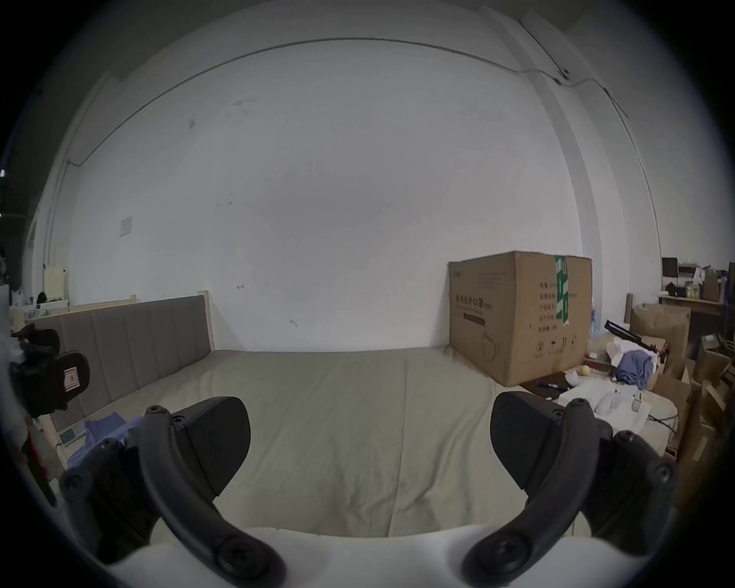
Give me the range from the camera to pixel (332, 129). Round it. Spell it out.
forty-five inches
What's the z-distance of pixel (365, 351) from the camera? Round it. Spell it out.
forty-six inches
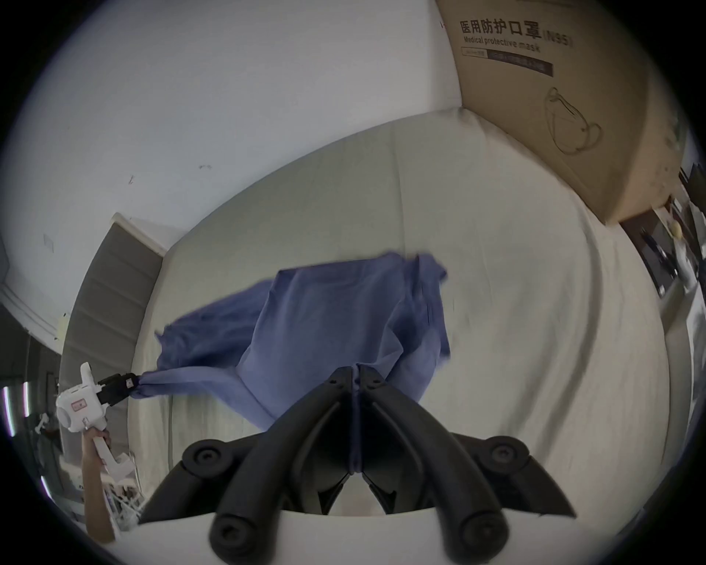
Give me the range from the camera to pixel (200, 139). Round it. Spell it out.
nineteen inches
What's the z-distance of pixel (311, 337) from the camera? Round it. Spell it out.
ten inches
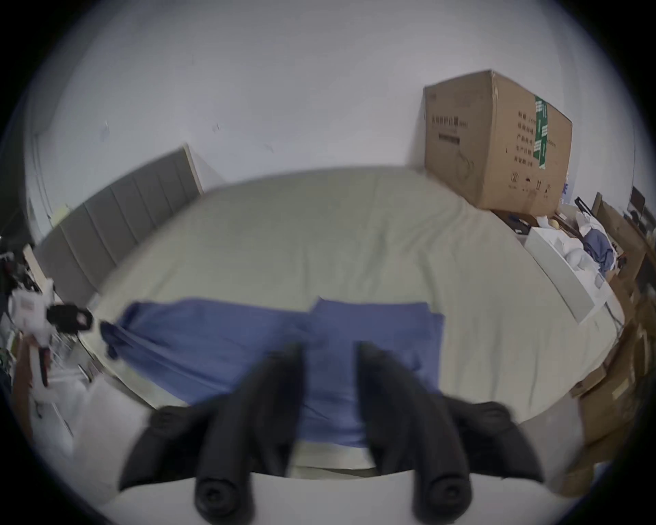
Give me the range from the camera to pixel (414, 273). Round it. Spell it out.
thirteen inches
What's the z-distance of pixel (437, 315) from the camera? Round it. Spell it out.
ten inches
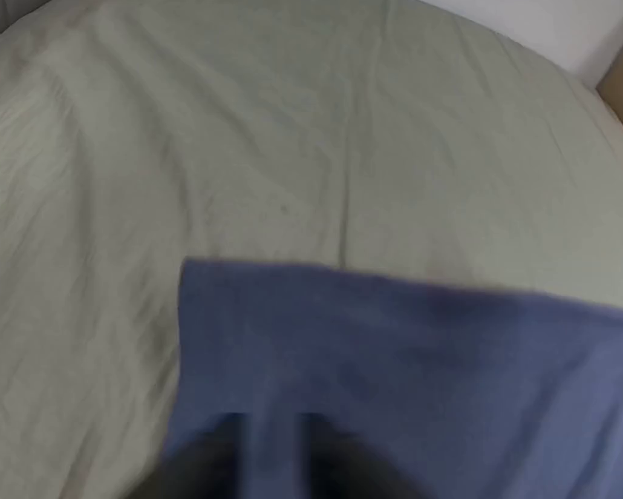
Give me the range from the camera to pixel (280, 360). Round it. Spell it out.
six inches
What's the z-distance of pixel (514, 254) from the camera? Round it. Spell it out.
nine inches
